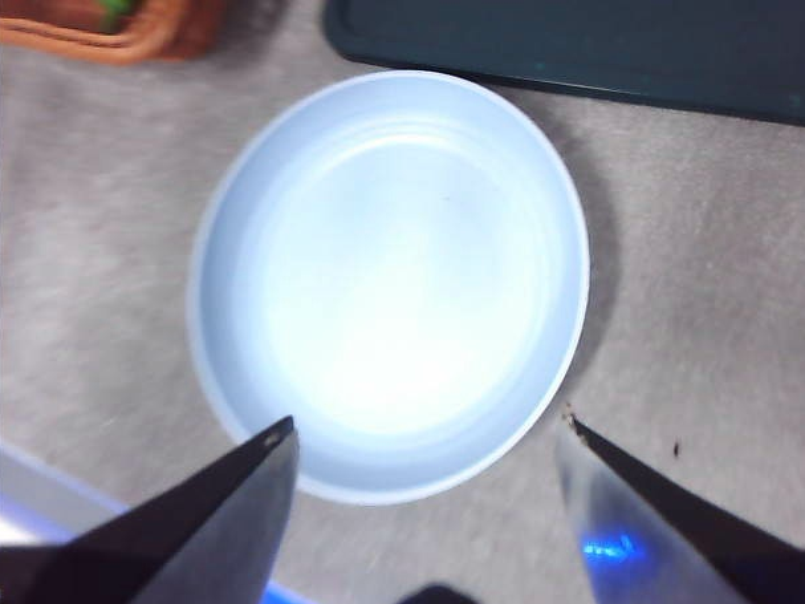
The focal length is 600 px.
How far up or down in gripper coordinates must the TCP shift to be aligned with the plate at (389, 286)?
22 millimetres down

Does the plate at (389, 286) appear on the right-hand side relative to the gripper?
No

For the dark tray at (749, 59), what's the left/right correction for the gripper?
138 millimetres right

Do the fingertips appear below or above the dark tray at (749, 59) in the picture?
Below

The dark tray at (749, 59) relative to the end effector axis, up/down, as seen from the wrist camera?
82 millimetres up

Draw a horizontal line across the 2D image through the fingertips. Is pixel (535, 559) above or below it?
Below

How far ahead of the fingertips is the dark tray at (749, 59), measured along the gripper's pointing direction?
165 millimetres

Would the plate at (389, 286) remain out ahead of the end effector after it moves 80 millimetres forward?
Yes

